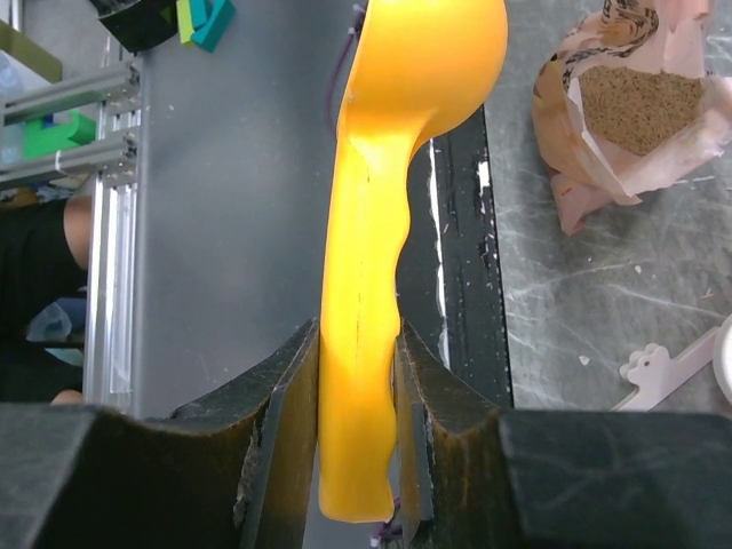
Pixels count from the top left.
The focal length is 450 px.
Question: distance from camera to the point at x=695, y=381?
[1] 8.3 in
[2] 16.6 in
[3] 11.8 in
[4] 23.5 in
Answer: 2

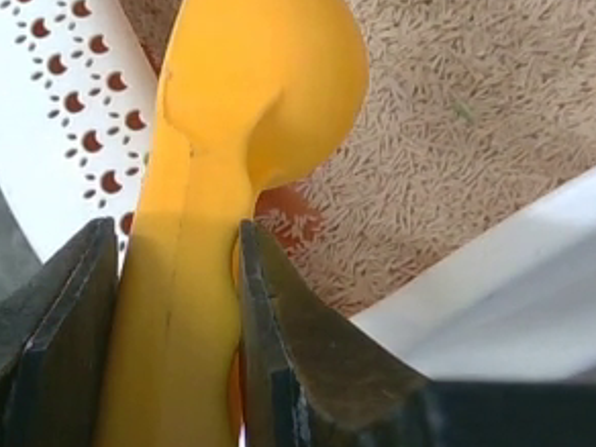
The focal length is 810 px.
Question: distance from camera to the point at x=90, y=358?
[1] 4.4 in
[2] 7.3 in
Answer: 1

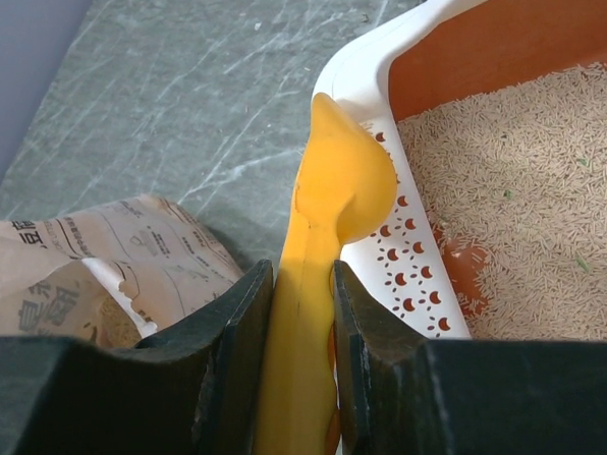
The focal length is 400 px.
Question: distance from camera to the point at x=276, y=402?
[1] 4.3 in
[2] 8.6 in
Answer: 1

